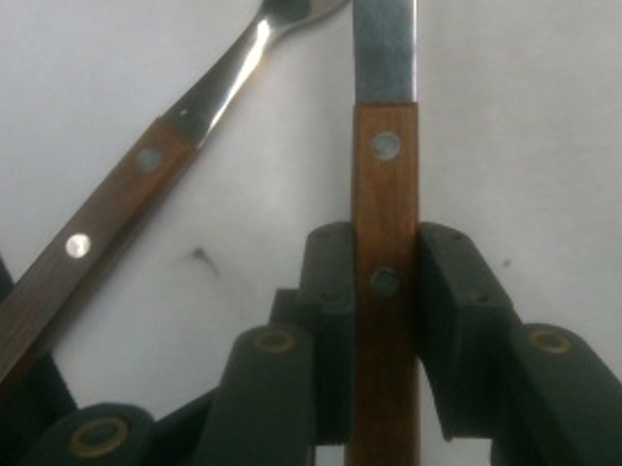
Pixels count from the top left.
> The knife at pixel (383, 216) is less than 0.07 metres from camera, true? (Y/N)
N
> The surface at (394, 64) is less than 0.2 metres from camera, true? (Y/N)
Y
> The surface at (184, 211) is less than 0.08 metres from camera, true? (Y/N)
N
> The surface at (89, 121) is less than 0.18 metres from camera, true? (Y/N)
Y
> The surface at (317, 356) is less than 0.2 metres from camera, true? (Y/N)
Y
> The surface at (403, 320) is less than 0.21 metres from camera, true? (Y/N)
Y
